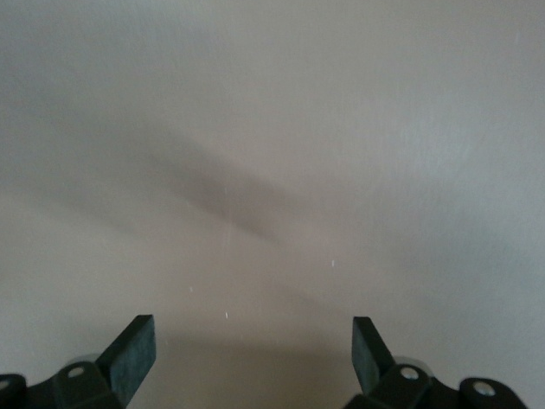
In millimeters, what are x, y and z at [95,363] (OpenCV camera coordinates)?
(-61, 55, 115)

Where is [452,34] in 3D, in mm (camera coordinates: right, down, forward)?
(110, -104, 203)

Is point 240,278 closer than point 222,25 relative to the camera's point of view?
No

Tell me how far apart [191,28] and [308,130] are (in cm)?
9.6

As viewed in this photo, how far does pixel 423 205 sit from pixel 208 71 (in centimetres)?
17.3

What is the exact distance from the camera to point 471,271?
25.0 cm

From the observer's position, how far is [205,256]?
0.254 meters

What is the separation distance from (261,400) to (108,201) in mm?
215

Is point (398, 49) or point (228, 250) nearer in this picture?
point (398, 49)

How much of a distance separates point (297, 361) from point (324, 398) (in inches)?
1.85

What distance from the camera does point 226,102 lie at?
0.220 metres

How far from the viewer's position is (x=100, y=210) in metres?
0.246

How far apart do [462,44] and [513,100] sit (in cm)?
5.0

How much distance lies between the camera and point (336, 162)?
0.753 feet

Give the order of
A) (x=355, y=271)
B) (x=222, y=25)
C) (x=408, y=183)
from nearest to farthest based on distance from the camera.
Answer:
(x=222, y=25) < (x=408, y=183) < (x=355, y=271)

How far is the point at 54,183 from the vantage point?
241mm

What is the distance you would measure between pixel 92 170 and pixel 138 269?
0.267ft

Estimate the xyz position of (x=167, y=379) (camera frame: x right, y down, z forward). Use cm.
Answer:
(-9.2, 15.4, 29.2)

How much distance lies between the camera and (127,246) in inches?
10.02

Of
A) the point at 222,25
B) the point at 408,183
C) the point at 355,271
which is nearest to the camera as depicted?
the point at 222,25

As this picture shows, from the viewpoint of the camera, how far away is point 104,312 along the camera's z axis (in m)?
0.273

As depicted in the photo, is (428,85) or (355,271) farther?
(355,271)

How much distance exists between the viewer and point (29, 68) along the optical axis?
21.9 centimetres
